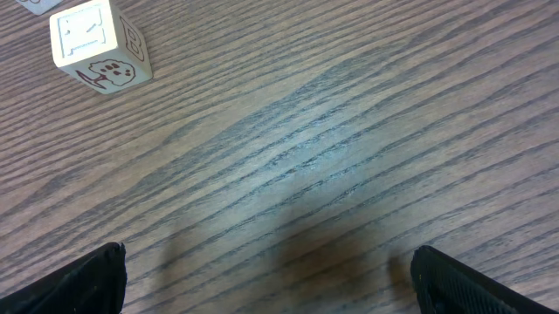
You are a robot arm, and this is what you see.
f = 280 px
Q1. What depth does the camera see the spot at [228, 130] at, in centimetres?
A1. The spot at [228, 130] sits about 14.3 cm away.

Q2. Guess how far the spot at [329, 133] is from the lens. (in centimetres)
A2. Roughly 13.7 cm from the viewpoint.

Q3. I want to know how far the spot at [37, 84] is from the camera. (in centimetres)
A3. Maybe 16.3 cm.

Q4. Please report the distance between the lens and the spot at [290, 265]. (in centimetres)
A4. Estimated at 12.6 cm.

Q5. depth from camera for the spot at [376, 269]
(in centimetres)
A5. Roughly 12.2 cm from the viewpoint.

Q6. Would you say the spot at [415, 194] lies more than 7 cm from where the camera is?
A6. Yes

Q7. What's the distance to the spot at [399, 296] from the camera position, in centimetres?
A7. Approximately 11.9 cm.

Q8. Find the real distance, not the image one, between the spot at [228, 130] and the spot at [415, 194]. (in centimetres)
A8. Approximately 9.3 cm.

